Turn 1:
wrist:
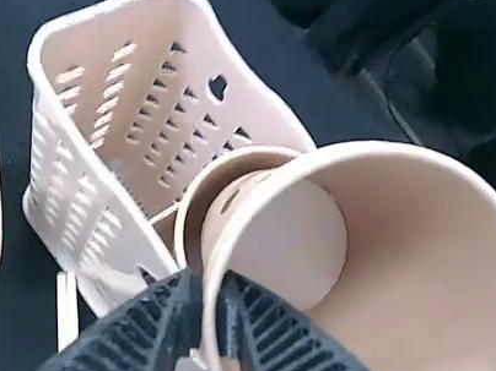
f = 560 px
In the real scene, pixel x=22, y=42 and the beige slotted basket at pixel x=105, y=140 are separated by 9 cm, point to point.
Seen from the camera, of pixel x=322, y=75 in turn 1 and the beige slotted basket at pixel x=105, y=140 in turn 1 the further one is pixel x=322, y=75 in turn 1.
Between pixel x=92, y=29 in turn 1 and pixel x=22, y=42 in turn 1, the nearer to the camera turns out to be pixel x=92, y=29 in turn 1.
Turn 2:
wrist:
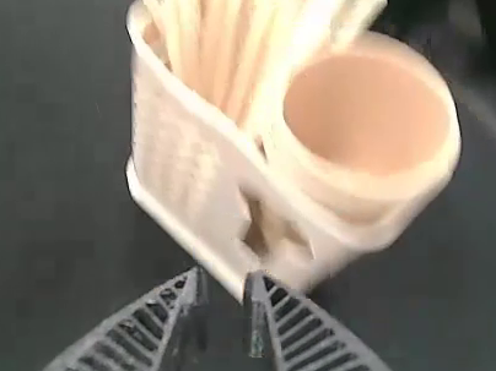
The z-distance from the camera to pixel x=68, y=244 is 35 cm.
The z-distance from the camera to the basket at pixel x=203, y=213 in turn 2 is 32 cm.
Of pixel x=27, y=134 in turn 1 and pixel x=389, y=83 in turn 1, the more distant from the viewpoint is pixel x=389, y=83 in turn 1.
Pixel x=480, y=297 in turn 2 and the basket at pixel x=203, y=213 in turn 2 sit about 20 cm from each other.
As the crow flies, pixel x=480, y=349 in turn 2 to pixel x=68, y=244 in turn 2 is 28 cm.
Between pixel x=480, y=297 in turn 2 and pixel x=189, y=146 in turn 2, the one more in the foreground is pixel x=189, y=146 in turn 2.
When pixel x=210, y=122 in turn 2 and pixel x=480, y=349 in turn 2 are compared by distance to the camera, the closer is pixel x=210, y=122 in turn 2.
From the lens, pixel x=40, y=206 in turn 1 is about 27 cm away.
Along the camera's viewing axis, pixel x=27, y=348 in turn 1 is 29 cm out.
